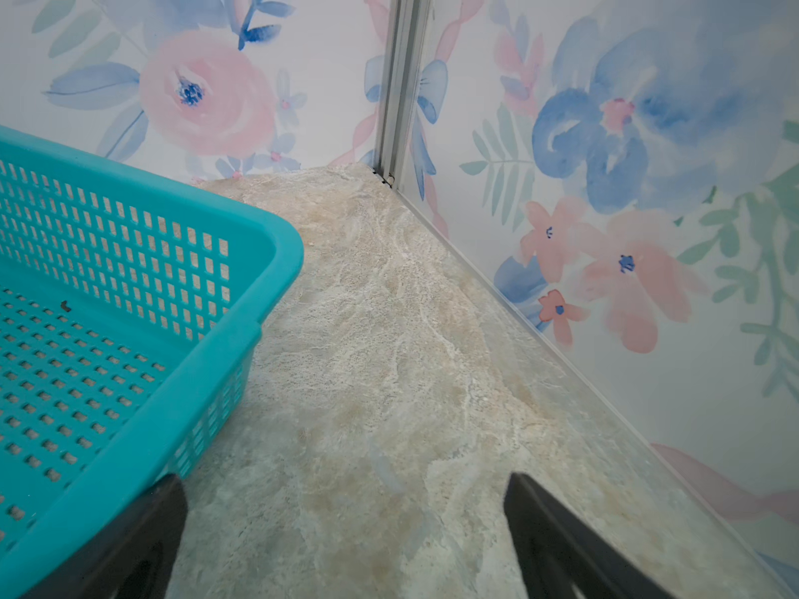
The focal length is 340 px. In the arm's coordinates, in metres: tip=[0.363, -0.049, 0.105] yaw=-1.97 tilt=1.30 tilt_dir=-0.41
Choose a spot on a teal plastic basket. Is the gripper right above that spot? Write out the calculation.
Teal plastic basket: pixel (100, 218)
Spot straight below the gripper: (340, 572)
Gap right in the image: about -0.161 m
Gap up in the image: about 0.152 m
Image right, in the arm's axes = (cos(yaw), sin(yaw)) = (cos(-1.97), sin(-1.97)) = (-0.389, -0.921)
Image up, in the arm's axes = (-sin(yaw), cos(yaw)) = (0.921, -0.389)
Move = gap right * image right + gap up * image up = -0.161 * (-0.389, -0.921) + 0.152 * (0.921, -0.389) = (0.203, 0.089) m
New position = tip + move = (0.363, -0.049) + (0.203, 0.089) = (0.566, 0.040) m
Length of the move = sqrt(0.203^2 + 0.089^2) = 0.222 m
Lined up (within 0.02 m)? 0.222 >= 0.02, so no
